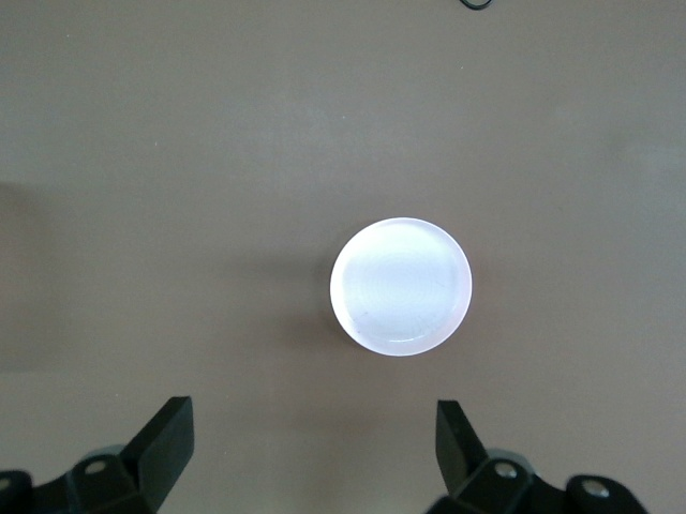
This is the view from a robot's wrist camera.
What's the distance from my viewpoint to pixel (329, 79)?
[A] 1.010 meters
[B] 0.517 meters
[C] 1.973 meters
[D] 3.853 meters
B
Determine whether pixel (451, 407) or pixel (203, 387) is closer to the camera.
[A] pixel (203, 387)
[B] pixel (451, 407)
B
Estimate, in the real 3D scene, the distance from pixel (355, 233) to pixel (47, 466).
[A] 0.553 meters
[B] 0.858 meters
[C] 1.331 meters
A
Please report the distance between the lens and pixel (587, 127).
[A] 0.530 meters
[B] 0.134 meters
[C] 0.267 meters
A
